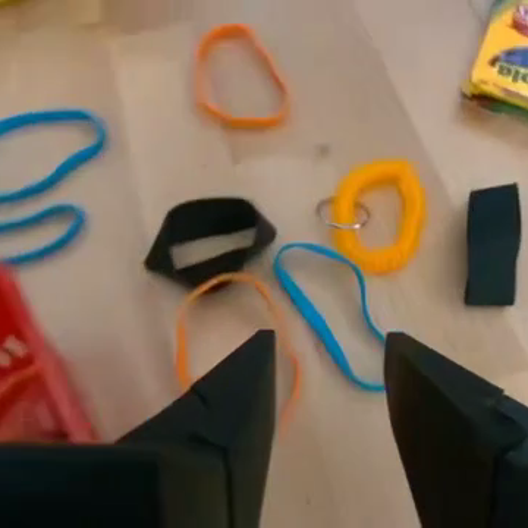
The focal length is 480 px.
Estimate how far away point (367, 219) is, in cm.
21.9
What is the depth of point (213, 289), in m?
0.201
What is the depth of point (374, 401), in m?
0.189
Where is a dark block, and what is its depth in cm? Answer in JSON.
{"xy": [492, 244], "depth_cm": 20.1}
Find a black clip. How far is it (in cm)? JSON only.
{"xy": [209, 236], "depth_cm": 21.1}
